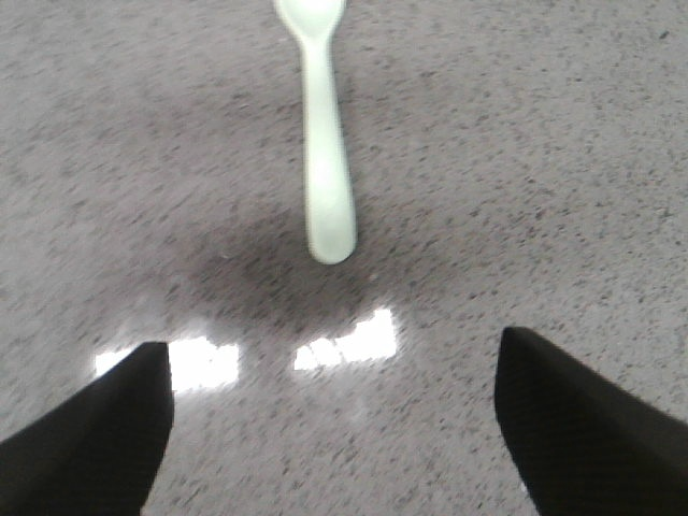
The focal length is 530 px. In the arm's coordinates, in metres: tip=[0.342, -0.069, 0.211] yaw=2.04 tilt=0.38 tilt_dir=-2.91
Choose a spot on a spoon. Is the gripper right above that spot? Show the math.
Spoon: pixel (312, 20)
Going straight down, the gripper lands at: (299, 295)
Gap right in the image ~ 0.004 m
Gap up in the image ~ 0.130 m
Image right, in the arm's axes = (cos(yaw), sin(yaw)) = (cos(2.04), sin(2.04)) = (-0.452, 0.892)
Image up, in the arm's axes = (-sin(yaw), cos(yaw)) = (-0.892, -0.452)
Move = gap right * image right + gap up * image up = 0.004 * (-0.452, 0.892) + 0.130 * (-0.892, -0.452) = (-0.118, -0.055) m
New position = tip + move = (0.342, -0.069) + (-0.118, -0.055) = (0.224, -0.124) m
Length of the move = sqrt((-0.118)**2 + (-0.055)**2) = 0.130 m
Lined up (within 0.02 m)? 0.130 >= 0.02, so no
